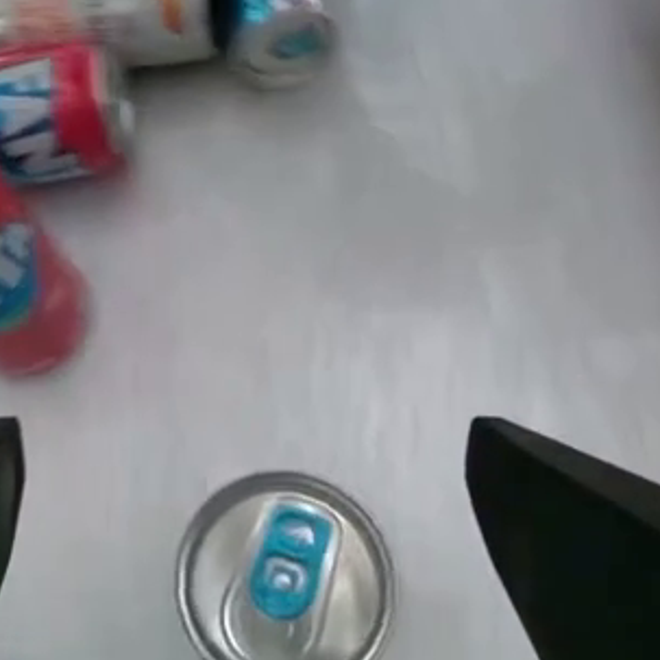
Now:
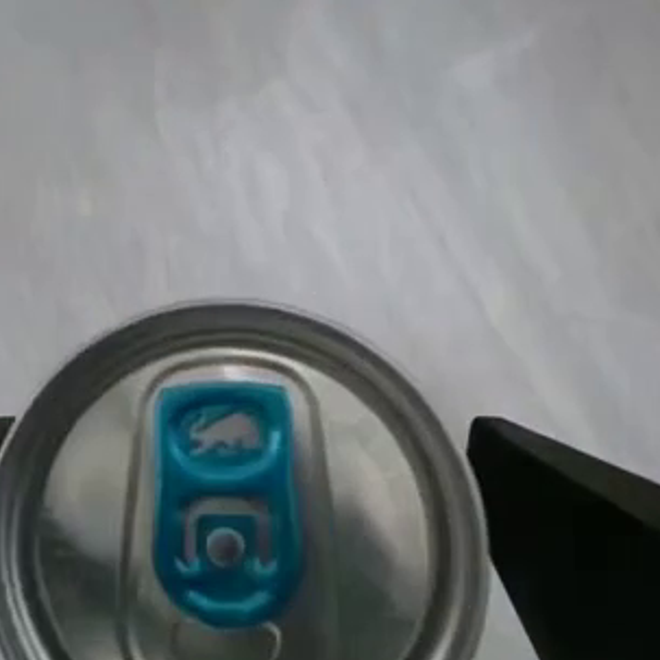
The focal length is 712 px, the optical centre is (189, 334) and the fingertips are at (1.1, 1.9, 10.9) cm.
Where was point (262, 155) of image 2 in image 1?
[375, 365]
